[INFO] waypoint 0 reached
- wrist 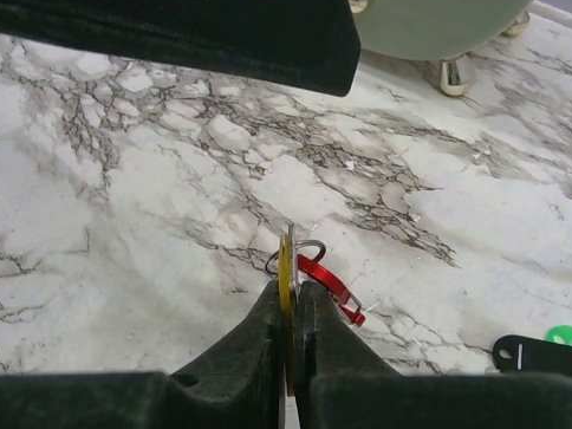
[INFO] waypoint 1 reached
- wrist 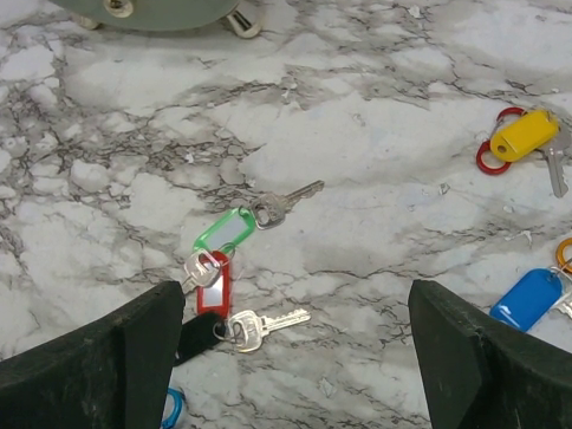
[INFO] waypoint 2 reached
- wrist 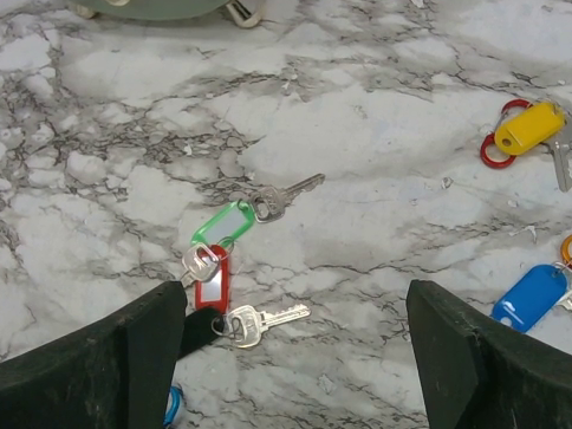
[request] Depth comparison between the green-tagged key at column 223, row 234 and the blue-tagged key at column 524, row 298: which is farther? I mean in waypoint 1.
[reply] green-tagged key
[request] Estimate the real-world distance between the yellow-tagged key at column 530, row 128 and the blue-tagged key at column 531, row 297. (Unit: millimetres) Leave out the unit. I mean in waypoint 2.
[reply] 105
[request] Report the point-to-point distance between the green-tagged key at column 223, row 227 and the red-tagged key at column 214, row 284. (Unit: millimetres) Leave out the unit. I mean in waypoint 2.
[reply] 40
